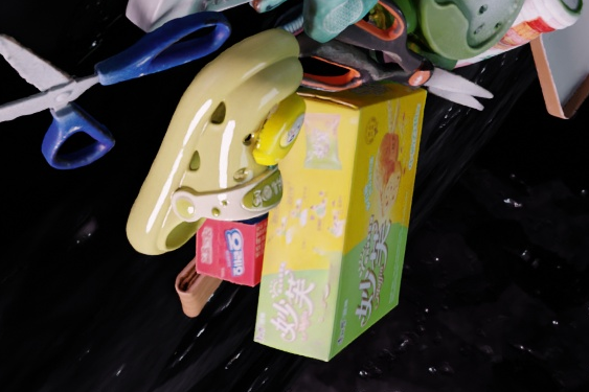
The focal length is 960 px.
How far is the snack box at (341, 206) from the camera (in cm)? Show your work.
Edges: (357, 87), (320, 360)
True size ≈ 23.2 cm
Size in the image = √((357 − 320)² + (360 − 87)²) = 275 px
Distance from the camera = focal length × true size / size in the image = 960 × 23.2 / 275 = 81.0 cm
